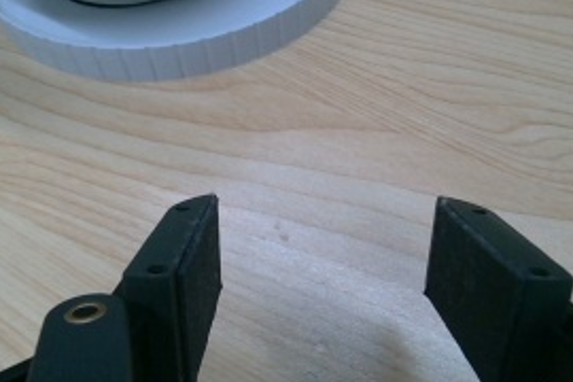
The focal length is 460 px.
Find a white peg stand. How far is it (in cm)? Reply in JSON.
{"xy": [189, 35], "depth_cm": 16.7}
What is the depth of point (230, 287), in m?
0.132
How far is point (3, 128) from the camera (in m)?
0.166
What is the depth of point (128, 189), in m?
0.150
